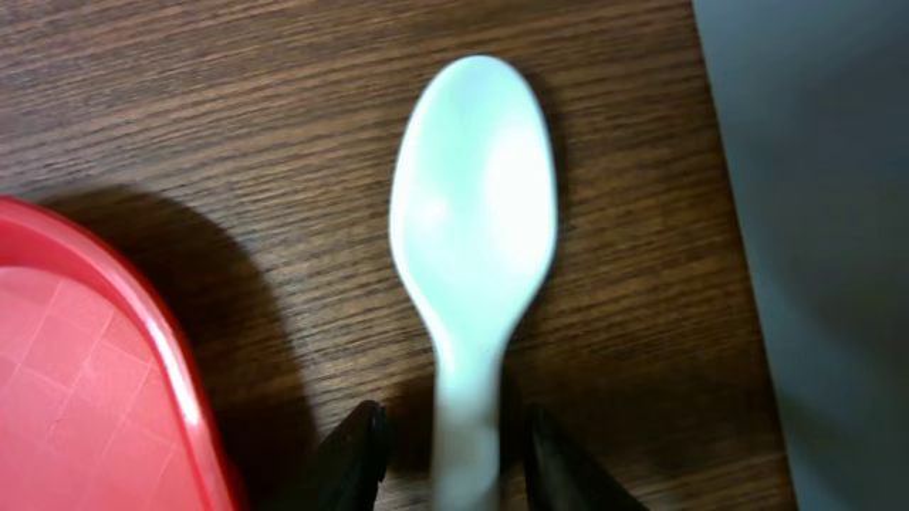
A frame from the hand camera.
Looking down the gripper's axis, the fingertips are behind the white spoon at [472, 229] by 1.5 cm.
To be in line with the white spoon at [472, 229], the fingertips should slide 0.5 cm to the right.
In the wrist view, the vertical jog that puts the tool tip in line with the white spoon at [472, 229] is 3.7 cm up.
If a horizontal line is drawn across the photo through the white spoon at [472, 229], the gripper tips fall below it.
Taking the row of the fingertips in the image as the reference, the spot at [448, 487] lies below it.
